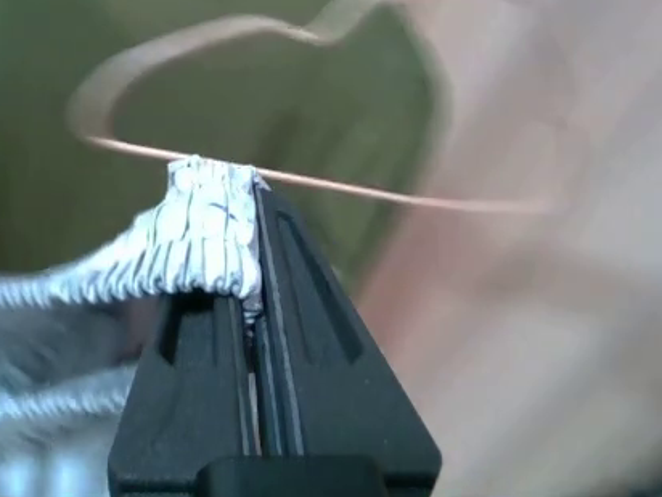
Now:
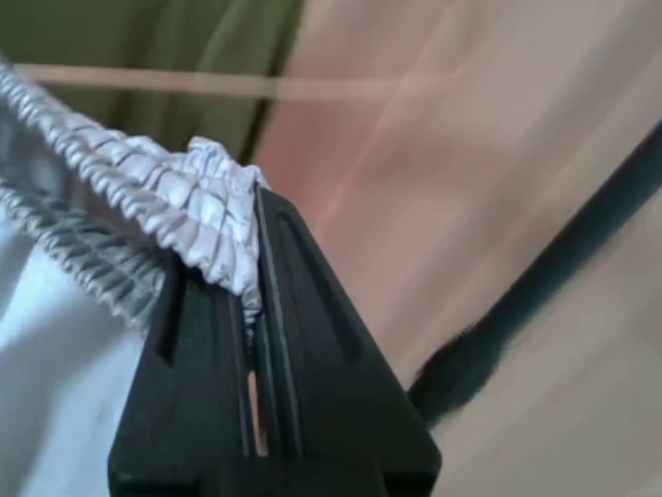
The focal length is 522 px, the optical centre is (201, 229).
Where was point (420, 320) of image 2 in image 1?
[535, 448]
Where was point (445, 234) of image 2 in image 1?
[569, 357]
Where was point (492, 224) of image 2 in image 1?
[624, 353]
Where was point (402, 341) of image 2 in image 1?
[514, 468]
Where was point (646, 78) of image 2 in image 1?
out of view
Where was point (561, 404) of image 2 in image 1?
out of view
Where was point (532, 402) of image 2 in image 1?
out of view
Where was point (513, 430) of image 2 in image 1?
out of view
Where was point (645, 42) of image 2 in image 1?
out of view
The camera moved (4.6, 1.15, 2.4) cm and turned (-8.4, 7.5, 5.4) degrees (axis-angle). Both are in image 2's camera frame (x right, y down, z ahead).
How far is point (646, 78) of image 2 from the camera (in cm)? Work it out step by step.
Same point in image 1: out of view, so can't triangulate
Estimated depth: about 41.4 cm
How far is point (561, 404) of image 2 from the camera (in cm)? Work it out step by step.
Same point in image 1: out of view, so can't triangulate
Estimated depth: about 54.9 cm
